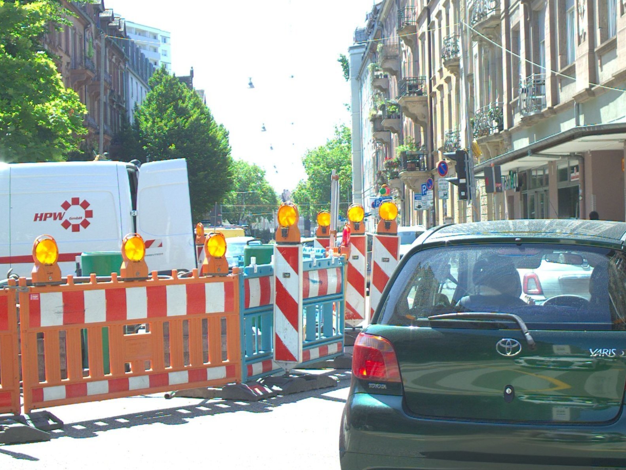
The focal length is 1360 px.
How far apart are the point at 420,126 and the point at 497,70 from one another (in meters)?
31.4

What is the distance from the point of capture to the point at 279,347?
12160mm

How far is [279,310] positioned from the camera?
478 inches

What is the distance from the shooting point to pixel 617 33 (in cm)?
2803

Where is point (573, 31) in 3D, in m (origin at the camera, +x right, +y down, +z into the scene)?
(6.21, -4.83, 32.34)

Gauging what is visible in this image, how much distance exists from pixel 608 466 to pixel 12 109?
27186 mm

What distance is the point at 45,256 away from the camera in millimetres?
20773

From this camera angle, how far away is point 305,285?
12.1 metres

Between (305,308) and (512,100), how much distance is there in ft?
103

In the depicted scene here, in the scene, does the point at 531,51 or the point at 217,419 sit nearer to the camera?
the point at 217,419

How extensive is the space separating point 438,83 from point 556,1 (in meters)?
31.0

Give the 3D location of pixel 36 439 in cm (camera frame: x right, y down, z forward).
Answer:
(-193, 141, 948)

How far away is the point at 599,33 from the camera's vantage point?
28.8m

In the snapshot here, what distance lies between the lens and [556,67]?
35893 millimetres

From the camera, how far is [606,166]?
2860 centimetres

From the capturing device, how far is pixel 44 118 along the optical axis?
3078 centimetres

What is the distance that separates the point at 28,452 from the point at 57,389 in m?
1.45

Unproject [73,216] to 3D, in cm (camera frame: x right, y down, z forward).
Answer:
(-368, -28, 2079)

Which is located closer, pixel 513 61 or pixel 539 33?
pixel 539 33

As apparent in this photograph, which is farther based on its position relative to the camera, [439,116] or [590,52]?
[439,116]

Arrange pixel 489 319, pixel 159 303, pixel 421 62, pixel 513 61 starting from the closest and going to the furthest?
pixel 489 319 → pixel 159 303 → pixel 513 61 → pixel 421 62

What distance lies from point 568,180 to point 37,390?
2231cm

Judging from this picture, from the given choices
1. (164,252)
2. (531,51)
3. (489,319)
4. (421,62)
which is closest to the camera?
(489,319)
